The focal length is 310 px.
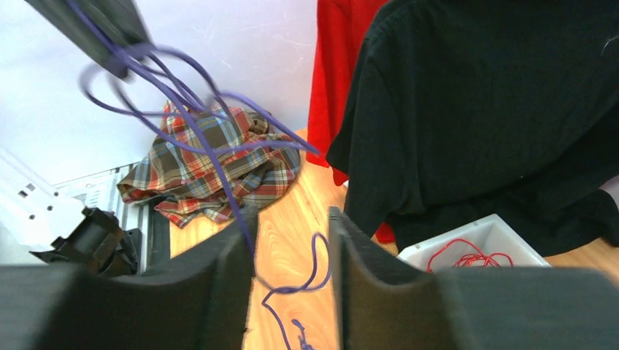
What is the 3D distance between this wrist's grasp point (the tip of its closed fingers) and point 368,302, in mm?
96

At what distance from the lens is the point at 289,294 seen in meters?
0.45

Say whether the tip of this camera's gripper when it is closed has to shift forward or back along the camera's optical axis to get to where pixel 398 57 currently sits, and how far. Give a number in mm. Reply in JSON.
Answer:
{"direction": "forward", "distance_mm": 110}

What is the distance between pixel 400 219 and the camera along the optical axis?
0.48 m

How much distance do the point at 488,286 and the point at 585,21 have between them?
0.34m

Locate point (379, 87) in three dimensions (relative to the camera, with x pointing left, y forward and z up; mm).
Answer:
(-64, 277, 75)

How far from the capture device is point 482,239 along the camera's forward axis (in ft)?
1.41

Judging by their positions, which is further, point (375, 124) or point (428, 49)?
point (375, 124)

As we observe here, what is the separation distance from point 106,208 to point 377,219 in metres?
0.53

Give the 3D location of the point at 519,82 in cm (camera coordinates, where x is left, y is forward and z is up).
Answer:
(-20.3, 29.7, 8.7)

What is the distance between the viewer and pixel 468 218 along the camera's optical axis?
472mm

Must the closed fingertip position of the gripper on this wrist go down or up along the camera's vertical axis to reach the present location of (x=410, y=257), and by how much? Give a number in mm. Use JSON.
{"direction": "down", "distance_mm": 86}

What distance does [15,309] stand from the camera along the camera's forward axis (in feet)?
0.10

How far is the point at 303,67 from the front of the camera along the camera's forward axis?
0.69 meters

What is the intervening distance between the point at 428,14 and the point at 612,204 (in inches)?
17.18

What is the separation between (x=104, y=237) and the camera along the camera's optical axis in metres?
0.41

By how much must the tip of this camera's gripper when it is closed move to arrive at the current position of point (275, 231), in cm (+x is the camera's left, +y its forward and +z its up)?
(4.7, 38.7, -8.0)

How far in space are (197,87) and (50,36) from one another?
24.5 cm

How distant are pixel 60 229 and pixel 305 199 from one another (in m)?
0.36

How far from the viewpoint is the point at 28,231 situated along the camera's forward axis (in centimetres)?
34.5

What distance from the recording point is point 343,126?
0.33 metres

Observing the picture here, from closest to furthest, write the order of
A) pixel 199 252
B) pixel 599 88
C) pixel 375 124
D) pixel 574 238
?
pixel 199 252 < pixel 375 124 < pixel 599 88 < pixel 574 238

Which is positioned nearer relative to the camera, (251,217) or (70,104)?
(251,217)

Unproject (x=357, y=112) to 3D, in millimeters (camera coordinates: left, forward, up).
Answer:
(-47, 293, 57)

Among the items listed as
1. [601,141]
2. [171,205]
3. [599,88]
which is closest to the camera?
[599,88]

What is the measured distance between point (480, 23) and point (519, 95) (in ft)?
0.37

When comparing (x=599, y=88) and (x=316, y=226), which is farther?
(x=316, y=226)
